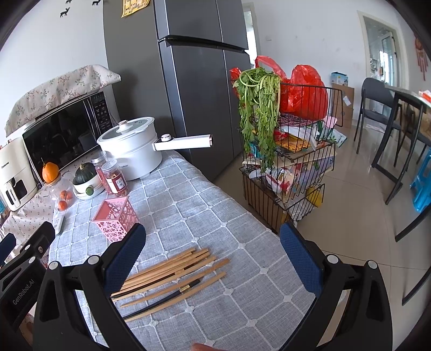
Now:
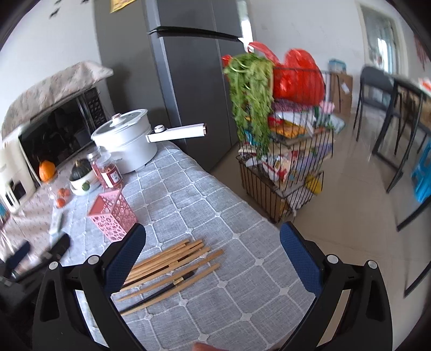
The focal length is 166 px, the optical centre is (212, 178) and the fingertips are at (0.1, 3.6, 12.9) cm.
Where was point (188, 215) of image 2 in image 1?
[194, 225]
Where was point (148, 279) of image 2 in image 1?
[153, 286]
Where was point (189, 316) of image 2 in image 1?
[196, 322]
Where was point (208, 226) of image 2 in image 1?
[214, 236]
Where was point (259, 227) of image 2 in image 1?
[263, 238]
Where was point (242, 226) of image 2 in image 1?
[247, 236]
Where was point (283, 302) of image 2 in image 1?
[287, 308]
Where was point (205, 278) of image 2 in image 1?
[211, 285]
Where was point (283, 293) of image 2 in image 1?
[287, 300]
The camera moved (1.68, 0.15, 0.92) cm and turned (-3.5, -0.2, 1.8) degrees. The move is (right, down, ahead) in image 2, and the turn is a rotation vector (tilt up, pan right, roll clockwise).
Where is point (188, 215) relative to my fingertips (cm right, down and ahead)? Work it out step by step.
Same point in image 1: (194, 225)
Lens distortion: small
With the camera's turn undone = (194, 225) rotated by (3.5, 0.2, -1.8) degrees = (196, 215)
Disparity in x = 196 - 188 = 8 px, too small to triangulate
Depth ≈ 37.1 cm
Right of the camera ≈ -5.4 cm
Down from the camera ≈ 8.5 cm
From the fingertips = (right, down, depth) - fingertips = (-5.4, 8.5, 37.1) - (0.1, 3.6, 12.9) = (-5.5, 4.9, 24.2) cm
If I closed now, would that point be between the fingertips? no
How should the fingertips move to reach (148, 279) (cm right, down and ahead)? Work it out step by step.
Same point in image 1: (153, 286)
Lens distortion: too large to triangulate
Depth ≈ 25.1 cm
Right of the camera ≈ -12.0 cm
Down from the camera ≈ 18.7 cm
From the fingertips = (right, down, depth) - fingertips = (-12.0, 18.7, 25.1) - (0.1, 3.6, 12.9) = (-12.1, 15.1, 12.2) cm
If I closed now, would that point be between the fingertips? no
